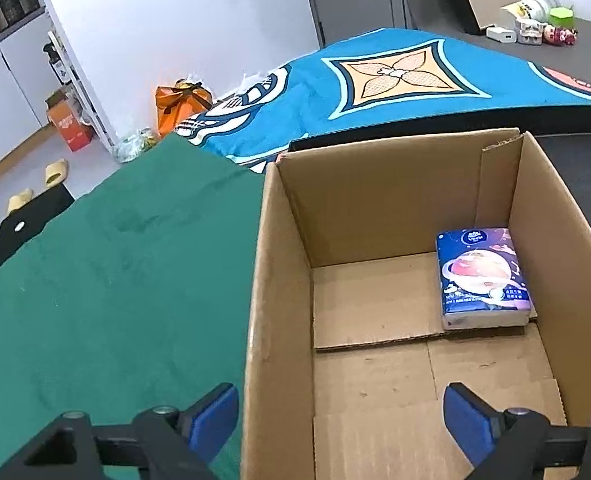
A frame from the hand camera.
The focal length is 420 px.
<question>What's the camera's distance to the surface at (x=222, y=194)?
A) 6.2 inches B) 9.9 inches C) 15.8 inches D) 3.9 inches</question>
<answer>C)</answer>
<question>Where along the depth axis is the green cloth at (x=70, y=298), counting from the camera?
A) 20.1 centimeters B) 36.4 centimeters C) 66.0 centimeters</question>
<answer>B)</answer>
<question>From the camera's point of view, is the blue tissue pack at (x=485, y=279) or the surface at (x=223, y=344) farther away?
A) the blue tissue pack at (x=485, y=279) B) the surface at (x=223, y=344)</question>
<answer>B)</answer>
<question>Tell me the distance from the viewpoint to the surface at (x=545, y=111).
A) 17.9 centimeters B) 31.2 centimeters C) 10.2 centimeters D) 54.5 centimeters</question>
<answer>B)</answer>
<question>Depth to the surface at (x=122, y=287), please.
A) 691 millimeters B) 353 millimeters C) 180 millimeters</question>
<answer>B)</answer>
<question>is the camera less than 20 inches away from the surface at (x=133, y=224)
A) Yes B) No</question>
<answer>A)</answer>
